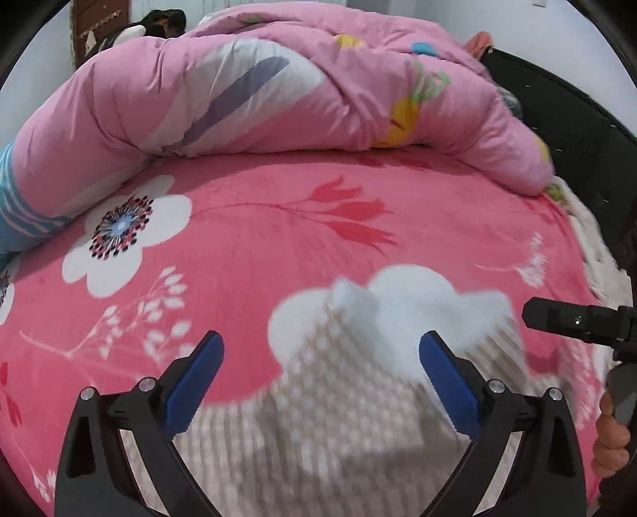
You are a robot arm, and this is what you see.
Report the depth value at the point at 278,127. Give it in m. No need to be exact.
Close to 0.32 meters.

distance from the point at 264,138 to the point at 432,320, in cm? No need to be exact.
About 34 centimeters, straight-line.

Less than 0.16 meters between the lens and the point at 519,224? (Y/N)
N

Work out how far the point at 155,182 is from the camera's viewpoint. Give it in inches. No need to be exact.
It's 13 inches away.

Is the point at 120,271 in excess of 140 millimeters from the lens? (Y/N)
Y

